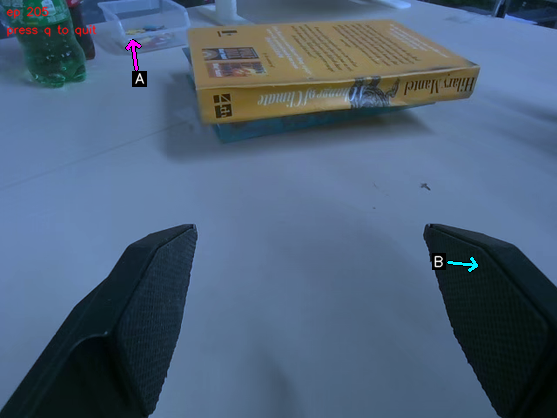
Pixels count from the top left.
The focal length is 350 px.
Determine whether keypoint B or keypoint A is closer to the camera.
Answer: Keypoint B
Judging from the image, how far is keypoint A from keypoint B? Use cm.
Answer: Approximately 56.2 cm
